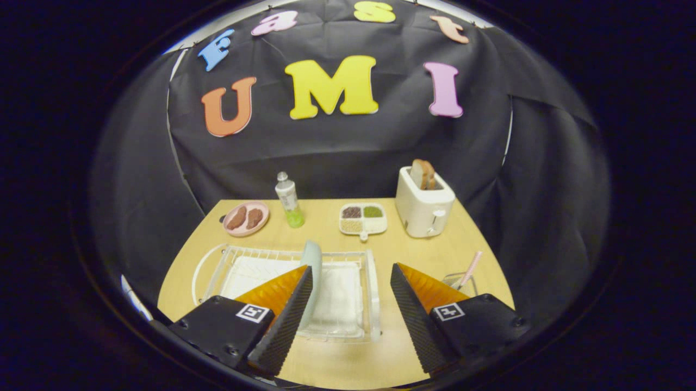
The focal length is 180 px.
- Which is the more faraway one, the spot at pixel (x=496, y=219) or the spot at pixel (x=464, y=263)?
- That would be the spot at pixel (x=496, y=219).
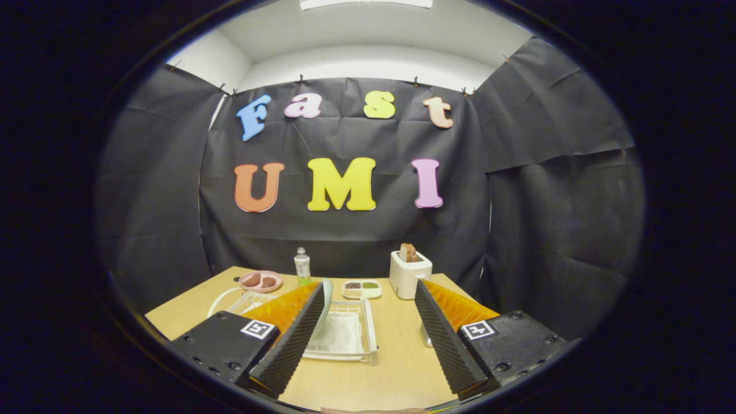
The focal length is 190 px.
- Which is the more faraway one, the small bottle at (x=302, y=265) or the spot at pixel (x=246, y=199)?
- That would be the spot at pixel (x=246, y=199).
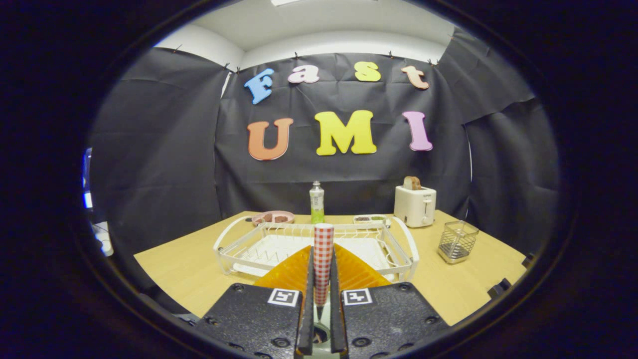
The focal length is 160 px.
- Which is the more faraway one, the white toaster at (x=415, y=205) or the small tray at (x=370, y=219)?
- That would be the small tray.
